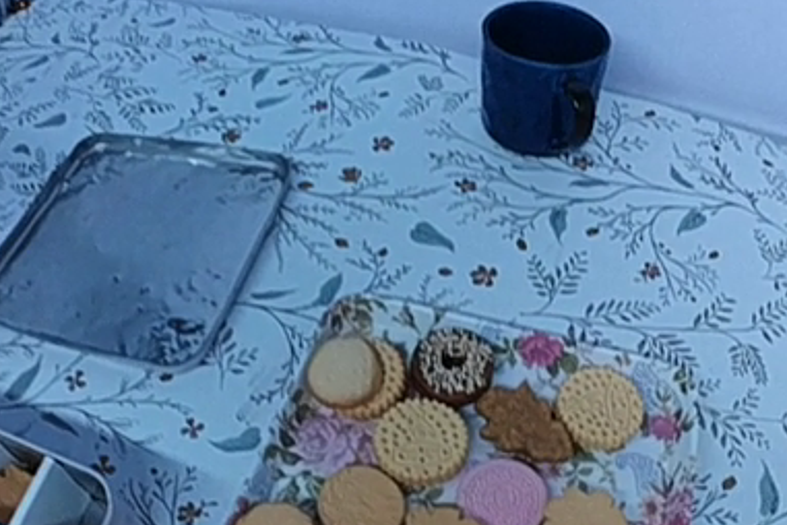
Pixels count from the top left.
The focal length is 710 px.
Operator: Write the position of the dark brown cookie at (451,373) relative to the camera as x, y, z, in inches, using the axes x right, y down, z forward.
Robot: (1.1, 2.2, 14.2)
